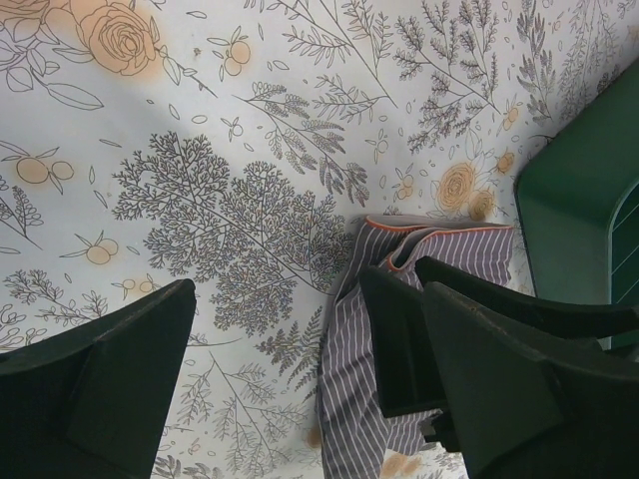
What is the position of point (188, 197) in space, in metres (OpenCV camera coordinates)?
(-0.064, -0.024, 0.203)

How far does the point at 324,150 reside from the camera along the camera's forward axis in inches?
9.11

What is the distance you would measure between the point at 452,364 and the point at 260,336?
16.7 cm

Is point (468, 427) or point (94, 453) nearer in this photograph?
point (94, 453)

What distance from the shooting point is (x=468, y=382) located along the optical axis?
0.11 metres

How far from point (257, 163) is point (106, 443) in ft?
0.51

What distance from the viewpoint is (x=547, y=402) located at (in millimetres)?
72

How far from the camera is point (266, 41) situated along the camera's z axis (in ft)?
0.62

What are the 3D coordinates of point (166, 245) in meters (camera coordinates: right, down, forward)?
(-0.077, 0.002, 0.208)

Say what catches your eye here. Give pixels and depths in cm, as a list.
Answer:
- green bin (579, 200): 28.5 cm
- striped underwear (359, 389): 31.7 cm

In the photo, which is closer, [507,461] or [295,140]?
[507,461]

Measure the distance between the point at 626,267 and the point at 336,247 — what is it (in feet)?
1.09

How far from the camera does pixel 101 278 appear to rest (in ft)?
0.65

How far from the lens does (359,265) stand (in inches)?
10.84

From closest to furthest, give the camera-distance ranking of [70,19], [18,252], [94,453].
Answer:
[94,453], [70,19], [18,252]

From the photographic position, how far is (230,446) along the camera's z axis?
29.5cm

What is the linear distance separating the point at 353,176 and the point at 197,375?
0.16 m

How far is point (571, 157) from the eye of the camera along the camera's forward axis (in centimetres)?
30.7
